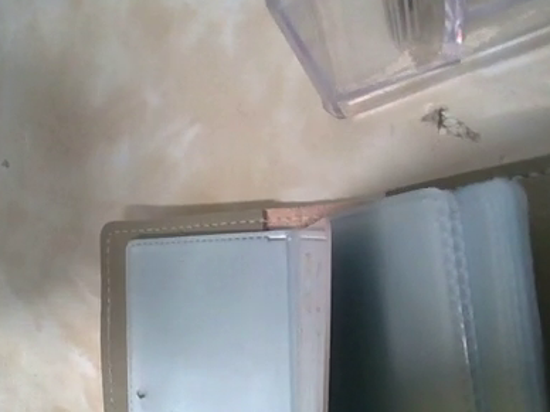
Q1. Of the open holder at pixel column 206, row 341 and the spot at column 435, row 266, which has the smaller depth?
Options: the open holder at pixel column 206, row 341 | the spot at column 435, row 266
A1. the spot at column 435, row 266

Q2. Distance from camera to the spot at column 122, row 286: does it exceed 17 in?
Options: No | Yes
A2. No

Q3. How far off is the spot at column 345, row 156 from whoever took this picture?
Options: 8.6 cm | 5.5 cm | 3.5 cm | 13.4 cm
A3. 13.4 cm

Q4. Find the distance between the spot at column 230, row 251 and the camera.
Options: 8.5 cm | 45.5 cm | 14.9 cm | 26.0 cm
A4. 14.9 cm

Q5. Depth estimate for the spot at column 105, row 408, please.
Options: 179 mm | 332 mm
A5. 179 mm

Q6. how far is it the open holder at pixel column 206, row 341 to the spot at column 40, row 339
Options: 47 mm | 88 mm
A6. 88 mm

